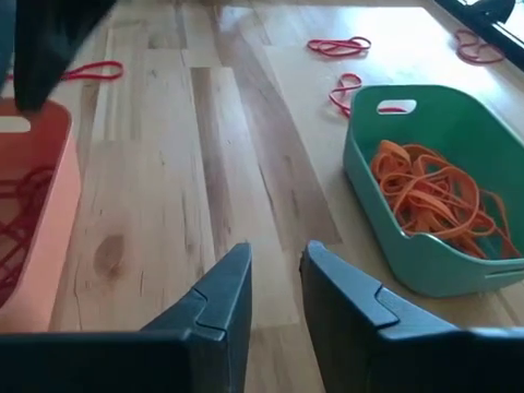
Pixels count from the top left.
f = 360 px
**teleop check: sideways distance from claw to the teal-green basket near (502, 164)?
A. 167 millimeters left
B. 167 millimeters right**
B

